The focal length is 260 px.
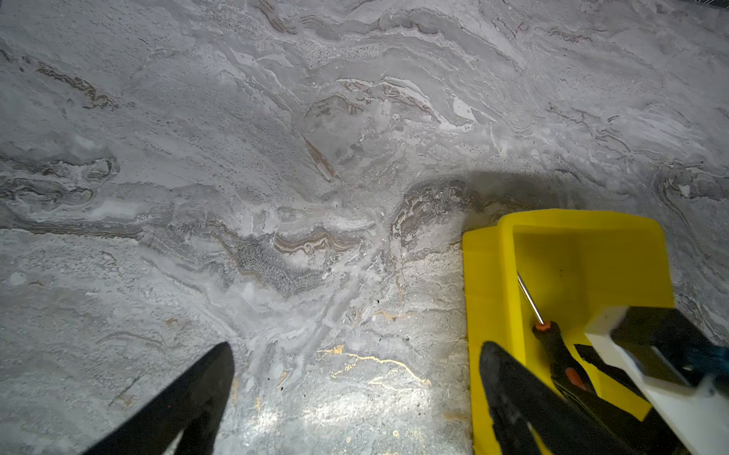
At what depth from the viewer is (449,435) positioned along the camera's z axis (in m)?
0.258

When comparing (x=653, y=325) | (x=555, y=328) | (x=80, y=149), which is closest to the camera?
(x=653, y=325)

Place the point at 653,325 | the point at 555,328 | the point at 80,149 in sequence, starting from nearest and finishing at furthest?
1. the point at 653,325
2. the point at 80,149
3. the point at 555,328

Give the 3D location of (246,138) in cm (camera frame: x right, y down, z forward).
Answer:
(-11.5, -7.4, 25.9)

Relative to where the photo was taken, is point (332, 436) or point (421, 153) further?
point (421, 153)

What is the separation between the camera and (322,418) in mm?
237

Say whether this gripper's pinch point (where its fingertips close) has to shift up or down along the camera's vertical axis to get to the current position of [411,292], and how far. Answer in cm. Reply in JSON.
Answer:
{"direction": "down", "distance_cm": 2.4}

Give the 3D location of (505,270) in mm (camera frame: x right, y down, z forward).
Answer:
(121, 42, 211)

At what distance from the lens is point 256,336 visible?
0.774 ft

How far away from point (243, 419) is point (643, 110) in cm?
60.9

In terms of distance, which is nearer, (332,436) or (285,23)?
(332,436)

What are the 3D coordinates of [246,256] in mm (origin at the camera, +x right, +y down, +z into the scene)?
(-108, 36, 244)

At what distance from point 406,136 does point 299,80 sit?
0.131 meters

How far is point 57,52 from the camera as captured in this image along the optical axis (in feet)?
0.783

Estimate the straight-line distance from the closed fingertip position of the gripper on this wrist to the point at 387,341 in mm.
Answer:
179

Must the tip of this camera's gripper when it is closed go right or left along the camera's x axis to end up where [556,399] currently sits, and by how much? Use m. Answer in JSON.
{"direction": "right", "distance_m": 0.052}

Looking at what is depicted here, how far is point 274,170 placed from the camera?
0.259 m

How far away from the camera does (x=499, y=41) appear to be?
33.5 cm

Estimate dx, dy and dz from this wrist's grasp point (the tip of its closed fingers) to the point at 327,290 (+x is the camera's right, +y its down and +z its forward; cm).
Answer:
(-3.1, 1.8, 15.9)

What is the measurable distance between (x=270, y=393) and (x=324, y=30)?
35.7 cm

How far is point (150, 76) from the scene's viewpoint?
0.821ft

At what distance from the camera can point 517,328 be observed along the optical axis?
205 mm

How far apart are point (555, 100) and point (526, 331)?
0.917 ft

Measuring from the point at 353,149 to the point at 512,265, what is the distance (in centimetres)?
18.3

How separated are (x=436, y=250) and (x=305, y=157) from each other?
168mm

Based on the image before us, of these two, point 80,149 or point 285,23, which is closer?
point 80,149

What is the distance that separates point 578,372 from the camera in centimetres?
25.5
